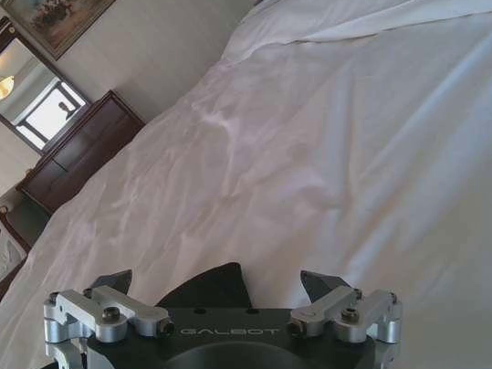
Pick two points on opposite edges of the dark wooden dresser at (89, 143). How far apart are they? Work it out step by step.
Actual size ~ 113.5 cm
Edges: (34, 199), (127, 106)
Apparent size = sqrt((127 - 34)**2 + (199 - 106)**2) = 132 px
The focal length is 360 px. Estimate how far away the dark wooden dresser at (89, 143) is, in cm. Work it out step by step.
Distance = focal length * actual size / apparent size = 360 * 113.5 / 132 = 309.5 cm
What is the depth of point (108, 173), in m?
1.327
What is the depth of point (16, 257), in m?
2.953
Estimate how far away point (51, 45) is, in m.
3.155
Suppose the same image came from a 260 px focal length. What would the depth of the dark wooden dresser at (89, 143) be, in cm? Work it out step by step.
Distance = focal length * actual size / apparent size = 260 * 113.5 / 132 = 223.6 cm
